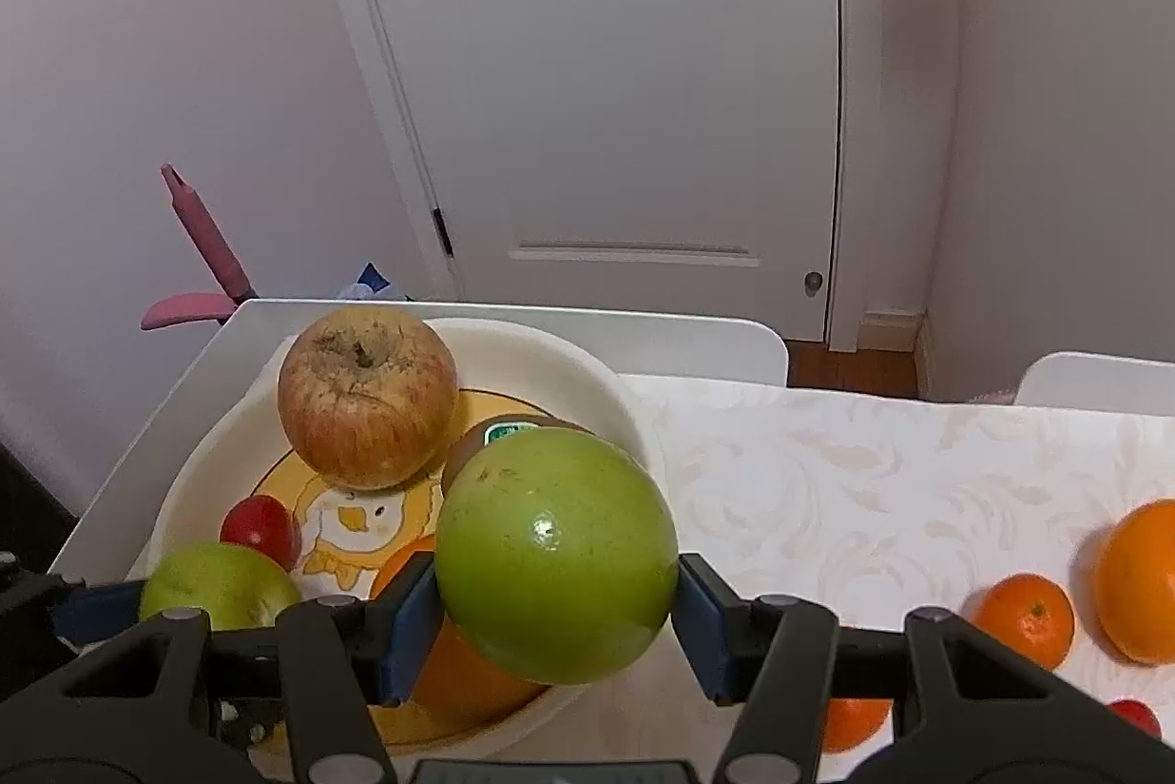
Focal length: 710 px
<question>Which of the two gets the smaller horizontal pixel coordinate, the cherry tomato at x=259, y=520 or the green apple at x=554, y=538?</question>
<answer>the cherry tomato</answer>
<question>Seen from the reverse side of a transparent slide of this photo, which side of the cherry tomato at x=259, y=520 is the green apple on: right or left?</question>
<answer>left</answer>
